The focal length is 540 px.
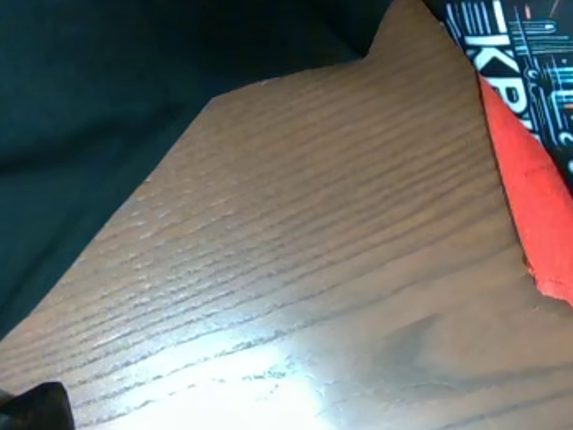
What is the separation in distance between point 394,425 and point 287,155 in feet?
0.444

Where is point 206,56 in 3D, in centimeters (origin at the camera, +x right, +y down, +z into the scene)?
(-3.3, -6.6, 22.8)

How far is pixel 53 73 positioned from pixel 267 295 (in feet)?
0.420

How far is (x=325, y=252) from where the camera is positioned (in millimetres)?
238

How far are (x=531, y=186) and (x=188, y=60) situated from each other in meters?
0.157

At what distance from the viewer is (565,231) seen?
0.225m

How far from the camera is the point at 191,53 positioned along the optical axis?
0.749 feet

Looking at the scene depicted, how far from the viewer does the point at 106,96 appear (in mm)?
228

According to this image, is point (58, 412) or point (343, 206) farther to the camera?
point (343, 206)

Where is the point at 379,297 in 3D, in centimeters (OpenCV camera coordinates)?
(4.3, 3.7, 24.0)

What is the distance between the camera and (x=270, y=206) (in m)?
0.235

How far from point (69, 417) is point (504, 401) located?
21.1 centimetres

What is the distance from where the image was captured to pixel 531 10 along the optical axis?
20.1 centimetres

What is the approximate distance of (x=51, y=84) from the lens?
0.745 feet

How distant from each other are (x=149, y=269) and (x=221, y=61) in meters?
0.094

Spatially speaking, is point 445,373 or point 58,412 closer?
point 58,412

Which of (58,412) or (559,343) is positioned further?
(559,343)

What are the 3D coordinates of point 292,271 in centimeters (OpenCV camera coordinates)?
(0.3, 2.5, 23.8)

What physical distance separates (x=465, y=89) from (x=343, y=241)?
0.282 ft

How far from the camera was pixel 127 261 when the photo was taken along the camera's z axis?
0.776 ft

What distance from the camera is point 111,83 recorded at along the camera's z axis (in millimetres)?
228
